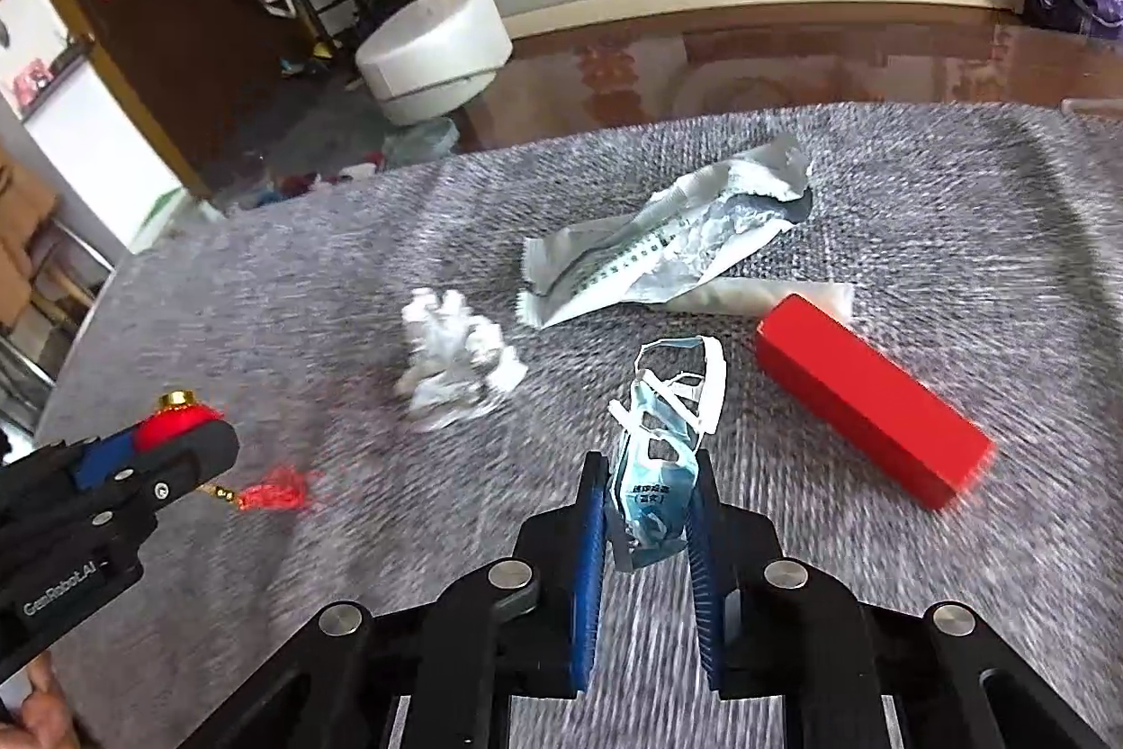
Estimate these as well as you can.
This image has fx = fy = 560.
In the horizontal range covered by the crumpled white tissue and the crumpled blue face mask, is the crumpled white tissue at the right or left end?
Left
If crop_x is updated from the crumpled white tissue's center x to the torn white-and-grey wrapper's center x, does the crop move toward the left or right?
Right
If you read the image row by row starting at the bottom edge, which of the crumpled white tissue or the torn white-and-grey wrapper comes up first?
The crumpled white tissue
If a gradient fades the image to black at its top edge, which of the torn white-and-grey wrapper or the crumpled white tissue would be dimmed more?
The torn white-and-grey wrapper
